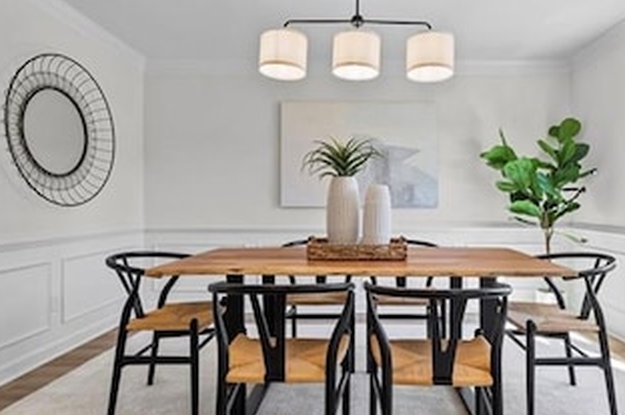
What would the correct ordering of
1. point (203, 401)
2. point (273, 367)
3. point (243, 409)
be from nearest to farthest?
1. point (273, 367)
2. point (243, 409)
3. point (203, 401)

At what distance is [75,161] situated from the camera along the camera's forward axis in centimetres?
418

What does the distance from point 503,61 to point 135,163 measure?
3649 millimetres

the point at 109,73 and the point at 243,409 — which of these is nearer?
the point at 243,409

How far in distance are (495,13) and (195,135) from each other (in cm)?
302

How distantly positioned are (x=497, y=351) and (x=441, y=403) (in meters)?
1.07

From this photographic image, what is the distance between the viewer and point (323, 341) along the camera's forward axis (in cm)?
230

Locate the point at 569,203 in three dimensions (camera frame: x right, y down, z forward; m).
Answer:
(2.15, -0.03, 4.41)

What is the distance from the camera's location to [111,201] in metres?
4.85

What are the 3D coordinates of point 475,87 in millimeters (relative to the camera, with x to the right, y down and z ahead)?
(1616, -1178, 5285)

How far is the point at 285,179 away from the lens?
5380 millimetres

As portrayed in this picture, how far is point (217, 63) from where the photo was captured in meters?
5.41

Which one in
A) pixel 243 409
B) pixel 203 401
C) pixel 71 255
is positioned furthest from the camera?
pixel 71 255

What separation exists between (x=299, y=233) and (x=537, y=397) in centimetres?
294

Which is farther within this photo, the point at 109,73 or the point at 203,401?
the point at 109,73

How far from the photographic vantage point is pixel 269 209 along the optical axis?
5447mm

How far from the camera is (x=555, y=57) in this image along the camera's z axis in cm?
507

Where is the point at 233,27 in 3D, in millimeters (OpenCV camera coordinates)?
(-603, -1416, 4398)

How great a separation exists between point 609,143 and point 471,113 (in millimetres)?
1341

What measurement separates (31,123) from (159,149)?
74.1 inches

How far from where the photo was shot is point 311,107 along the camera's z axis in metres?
5.35

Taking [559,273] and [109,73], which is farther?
[109,73]

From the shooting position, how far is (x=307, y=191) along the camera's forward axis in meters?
5.35
